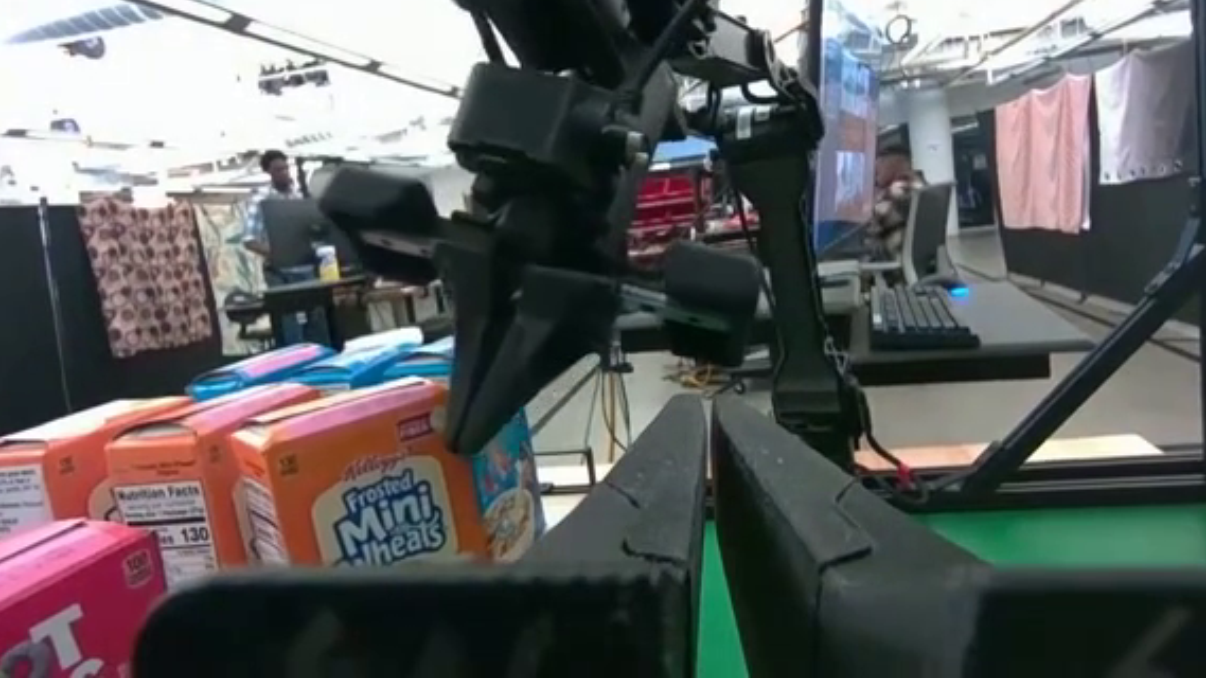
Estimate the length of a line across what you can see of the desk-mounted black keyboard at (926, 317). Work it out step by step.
Real size ~ 14.3 cm
Opposite edges: (872, 317), (959, 317)
Size in the image = 959 - 872 = 87 px
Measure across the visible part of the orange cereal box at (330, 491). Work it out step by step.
Real size ~ 9.7 cm
Opposite edges: (248, 509), (471, 463)
Size in the image = sqrt((471 - 248)**2 + (509 - 463)**2) = 228 px
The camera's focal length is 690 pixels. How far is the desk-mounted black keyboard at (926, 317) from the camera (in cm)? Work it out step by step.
Depth = focal length * real size / size in the image = 690 * 14.3 / 87 = 113.4 cm
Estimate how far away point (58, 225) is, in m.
4.687
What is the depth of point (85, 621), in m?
0.141
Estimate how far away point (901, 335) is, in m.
1.075
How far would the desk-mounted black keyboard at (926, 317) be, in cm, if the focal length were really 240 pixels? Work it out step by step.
Depth = focal length * real size / size in the image = 240 * 14.3 / 87 = 39.4 cm
